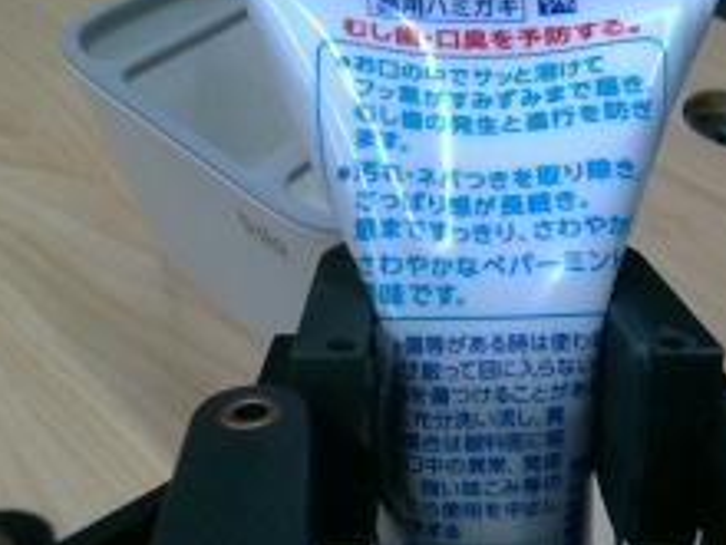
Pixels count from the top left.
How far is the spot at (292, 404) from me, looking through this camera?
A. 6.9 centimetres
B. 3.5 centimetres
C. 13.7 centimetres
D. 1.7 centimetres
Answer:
A
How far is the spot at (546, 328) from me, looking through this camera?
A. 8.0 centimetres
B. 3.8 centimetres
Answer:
A
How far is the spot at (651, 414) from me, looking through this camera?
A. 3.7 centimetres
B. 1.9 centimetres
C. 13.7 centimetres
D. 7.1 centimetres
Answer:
D
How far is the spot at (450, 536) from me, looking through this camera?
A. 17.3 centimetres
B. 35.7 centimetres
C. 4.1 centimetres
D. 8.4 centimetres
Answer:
D
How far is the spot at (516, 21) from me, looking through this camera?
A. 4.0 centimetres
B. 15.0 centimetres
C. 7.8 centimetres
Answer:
C
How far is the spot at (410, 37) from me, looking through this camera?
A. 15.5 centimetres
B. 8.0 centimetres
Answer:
B
